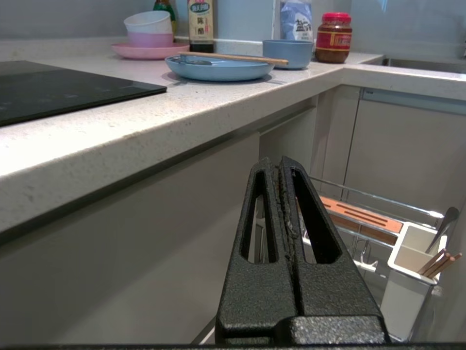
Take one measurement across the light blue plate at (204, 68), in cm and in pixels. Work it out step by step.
Actual span ~ 16.3 cm
Endpoints: (167, 65), (265, 75)
Span in pixels = sqrt((265 - 167)**2 + (75 - 65)**2) = 99 px
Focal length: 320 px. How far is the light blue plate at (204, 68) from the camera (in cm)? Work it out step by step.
Depth = focal length * actual span / span in pixels = 320 * 16.3 / 99 = 52.7 cm
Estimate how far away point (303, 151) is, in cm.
84.0
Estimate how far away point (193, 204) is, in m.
0.44
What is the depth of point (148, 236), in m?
0.38
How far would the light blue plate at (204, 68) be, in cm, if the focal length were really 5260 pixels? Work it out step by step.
Depth = focal length * actual span / span in pixels = 5260 * 16.3 / 99 = 866.0 cm
